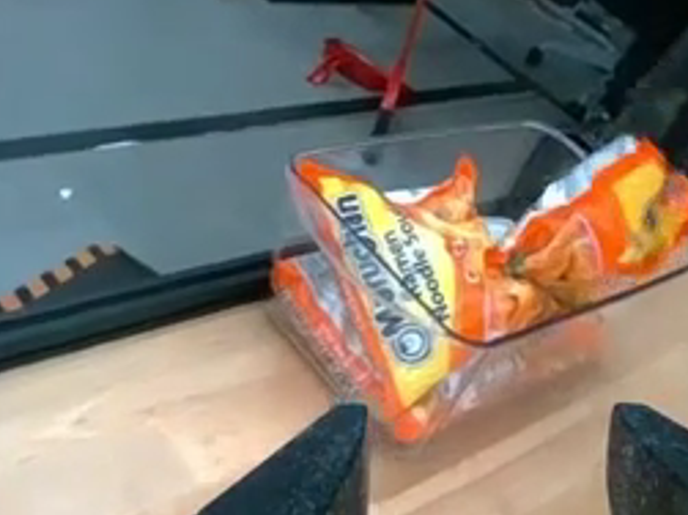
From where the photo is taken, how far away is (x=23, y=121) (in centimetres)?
196.4

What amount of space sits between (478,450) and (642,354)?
189 millimetres

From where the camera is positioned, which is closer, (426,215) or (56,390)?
(56,390)

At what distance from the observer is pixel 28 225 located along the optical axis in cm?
172.9

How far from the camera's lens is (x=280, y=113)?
2.348 meters

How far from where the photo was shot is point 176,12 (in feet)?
8.461

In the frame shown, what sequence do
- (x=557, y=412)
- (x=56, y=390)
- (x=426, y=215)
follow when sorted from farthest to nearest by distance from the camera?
(x=557, y=412) > (x=426, y=215) > (x=56, y=390)

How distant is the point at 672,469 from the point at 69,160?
1.951m

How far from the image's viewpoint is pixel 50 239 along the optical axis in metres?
1.721

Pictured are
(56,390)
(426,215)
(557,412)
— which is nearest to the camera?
(56,390)

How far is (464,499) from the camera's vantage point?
0.458m

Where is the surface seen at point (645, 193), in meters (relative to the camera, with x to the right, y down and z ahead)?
(0.169, -0.036, 0.486)

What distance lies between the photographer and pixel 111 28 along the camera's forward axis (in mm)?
2395

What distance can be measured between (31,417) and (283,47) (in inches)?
91.09

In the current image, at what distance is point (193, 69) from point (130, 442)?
6.717 feet

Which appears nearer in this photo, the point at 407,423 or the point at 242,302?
the point at 407,423

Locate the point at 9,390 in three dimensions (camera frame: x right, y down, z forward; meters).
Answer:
(-0.154, 0.062, 0.421)

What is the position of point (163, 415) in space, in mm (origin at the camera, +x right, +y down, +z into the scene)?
(-88, 77, 438)

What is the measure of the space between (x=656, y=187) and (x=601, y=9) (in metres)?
2.509

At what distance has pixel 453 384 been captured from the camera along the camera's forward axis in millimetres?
436

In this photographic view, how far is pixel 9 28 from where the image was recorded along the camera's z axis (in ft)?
7.310

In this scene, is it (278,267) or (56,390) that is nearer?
(56,390)

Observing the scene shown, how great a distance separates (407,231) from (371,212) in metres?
0.022
